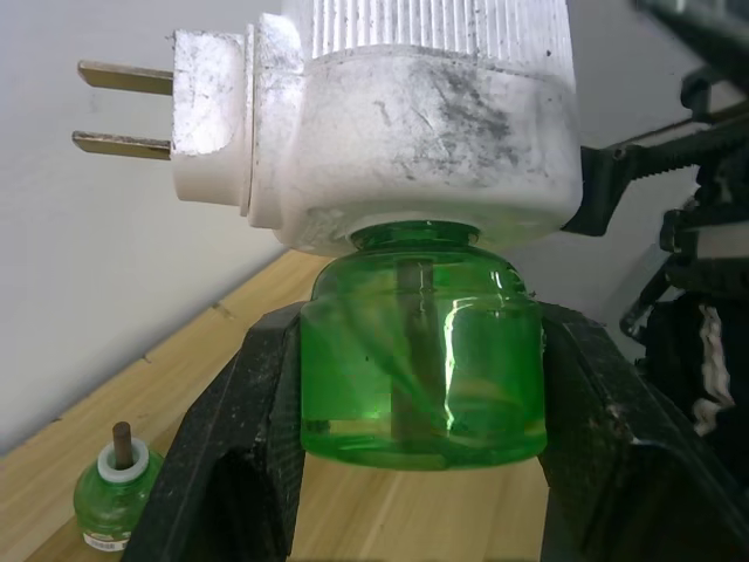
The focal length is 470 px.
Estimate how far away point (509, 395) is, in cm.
7.0
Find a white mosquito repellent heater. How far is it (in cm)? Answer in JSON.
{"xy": [411, 129], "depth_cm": 6.5}
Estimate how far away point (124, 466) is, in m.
0.214
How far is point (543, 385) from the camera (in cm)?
7.8
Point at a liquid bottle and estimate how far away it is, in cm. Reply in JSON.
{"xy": [423, 350], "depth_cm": 6.9}
